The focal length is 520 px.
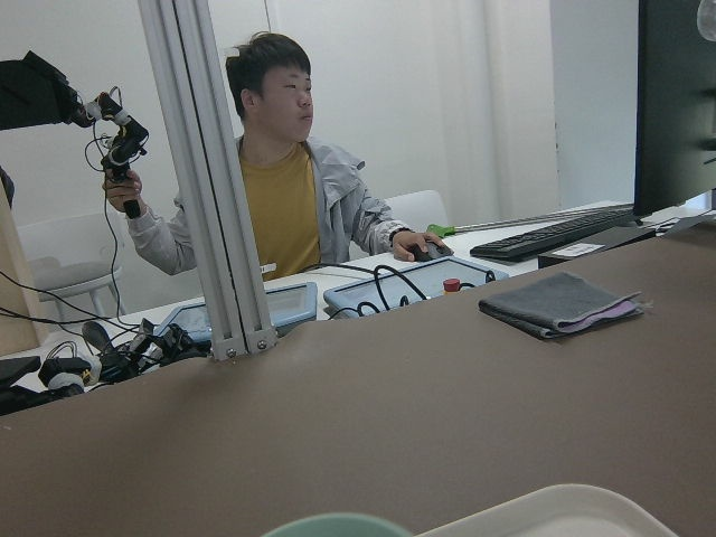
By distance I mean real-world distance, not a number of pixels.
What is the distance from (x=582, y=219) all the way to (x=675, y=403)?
1.007 meters

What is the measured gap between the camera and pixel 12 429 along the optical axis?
1.578 feet

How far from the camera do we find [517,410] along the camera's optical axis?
0.387m

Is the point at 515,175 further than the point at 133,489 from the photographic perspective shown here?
Yes

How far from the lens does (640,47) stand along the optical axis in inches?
28.00

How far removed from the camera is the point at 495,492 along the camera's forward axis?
306 mm

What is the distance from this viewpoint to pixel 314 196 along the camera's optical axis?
53.66 inches

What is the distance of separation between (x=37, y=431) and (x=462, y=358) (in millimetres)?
392

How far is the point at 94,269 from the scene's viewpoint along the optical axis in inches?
81.10

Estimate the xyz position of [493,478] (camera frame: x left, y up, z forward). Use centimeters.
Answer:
(-8.3, -12.6, 31.8)

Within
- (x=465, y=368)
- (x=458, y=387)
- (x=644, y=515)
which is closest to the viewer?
(x=644, y=515)

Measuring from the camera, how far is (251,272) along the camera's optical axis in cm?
54.8

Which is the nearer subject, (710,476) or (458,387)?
(710,476)

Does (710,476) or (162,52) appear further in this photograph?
(162,52)

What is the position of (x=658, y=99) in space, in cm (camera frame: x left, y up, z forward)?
(-43.0, 24.8, 74.5)

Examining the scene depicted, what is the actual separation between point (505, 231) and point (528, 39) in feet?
3.834

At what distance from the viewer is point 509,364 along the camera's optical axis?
0.457 m

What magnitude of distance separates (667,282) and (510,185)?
6.320 ft

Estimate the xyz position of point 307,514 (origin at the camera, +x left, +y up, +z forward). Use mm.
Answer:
(31, -146, 313)

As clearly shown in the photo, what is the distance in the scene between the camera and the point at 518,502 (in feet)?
0.905

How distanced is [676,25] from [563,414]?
2.167 ft

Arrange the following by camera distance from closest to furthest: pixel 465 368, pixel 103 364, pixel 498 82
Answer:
pixel 465 368
pixel 103 364
pixel 498 82

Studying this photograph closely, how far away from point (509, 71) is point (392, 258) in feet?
4.713
